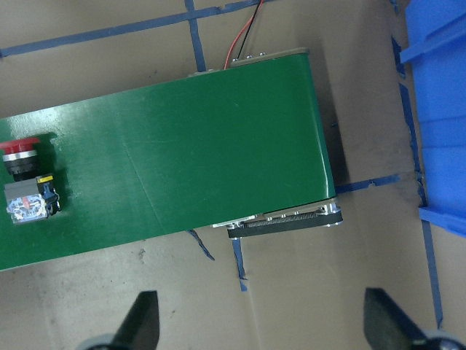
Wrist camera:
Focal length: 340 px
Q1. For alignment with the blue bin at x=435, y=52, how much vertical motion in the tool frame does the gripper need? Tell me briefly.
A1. Roughly 16.4 centimetres up.

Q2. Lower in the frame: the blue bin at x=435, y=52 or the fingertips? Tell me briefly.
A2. In the frame, the fingertips appear lower than the blue bin at x=435, y=52.

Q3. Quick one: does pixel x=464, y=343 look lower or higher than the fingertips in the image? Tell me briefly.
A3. In the image, pixel x=464, y=343 appears lower than the fingertips.

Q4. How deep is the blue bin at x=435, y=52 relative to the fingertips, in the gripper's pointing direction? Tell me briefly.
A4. It's 21.7 centimetres.

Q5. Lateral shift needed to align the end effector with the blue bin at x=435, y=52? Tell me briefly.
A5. For the blue bin at x=435, y=52: 20.1 centimetres to the right.

